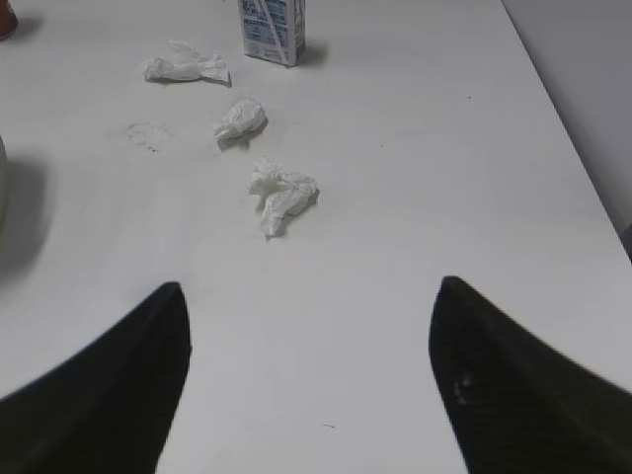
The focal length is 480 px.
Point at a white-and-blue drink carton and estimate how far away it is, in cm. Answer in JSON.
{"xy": [273, 29], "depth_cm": 51.4}
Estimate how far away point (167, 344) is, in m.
0.102
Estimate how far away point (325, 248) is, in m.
0.389
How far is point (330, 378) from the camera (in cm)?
32.3
